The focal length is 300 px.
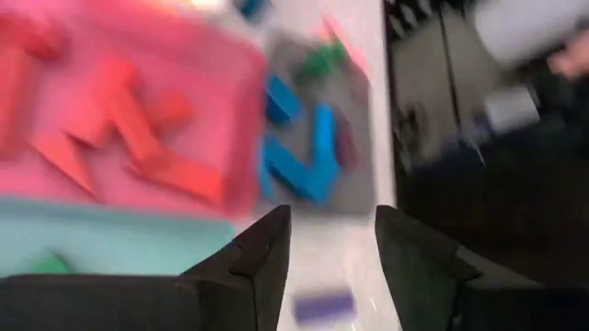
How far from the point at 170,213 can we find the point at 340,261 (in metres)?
0.216

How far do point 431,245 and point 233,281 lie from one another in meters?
0.048

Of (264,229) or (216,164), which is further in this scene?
(216,164)

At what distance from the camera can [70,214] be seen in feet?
0.818

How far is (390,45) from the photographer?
0.565 meters

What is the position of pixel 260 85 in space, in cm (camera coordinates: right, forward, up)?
(-3.7, 30.7, 8.5)

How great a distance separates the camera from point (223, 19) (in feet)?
1.254

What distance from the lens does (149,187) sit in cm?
28.5

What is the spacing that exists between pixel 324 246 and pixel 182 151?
8.00 inches

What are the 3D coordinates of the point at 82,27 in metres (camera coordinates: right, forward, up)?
(-0.209, 0.286, 0.138)

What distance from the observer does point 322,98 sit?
0.436 metres

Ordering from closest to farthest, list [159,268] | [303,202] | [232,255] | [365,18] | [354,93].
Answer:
[232,255]
[159,268]
[303,202]
[354,93]
[365,18]

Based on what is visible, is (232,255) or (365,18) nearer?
(232,255)

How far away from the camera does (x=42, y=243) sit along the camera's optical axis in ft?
0.774

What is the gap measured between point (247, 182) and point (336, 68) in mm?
274

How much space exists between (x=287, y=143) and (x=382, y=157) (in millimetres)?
173

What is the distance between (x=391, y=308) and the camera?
0.404 m

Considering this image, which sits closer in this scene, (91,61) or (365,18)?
(91,61)

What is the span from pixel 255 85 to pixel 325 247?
0.699 ft

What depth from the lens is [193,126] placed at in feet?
1.062

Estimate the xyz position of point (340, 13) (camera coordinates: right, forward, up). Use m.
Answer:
(0.076, 0.512, 0.269)

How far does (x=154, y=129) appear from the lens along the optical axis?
28.6 cm

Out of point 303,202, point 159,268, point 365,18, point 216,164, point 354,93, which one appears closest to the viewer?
point 159,268
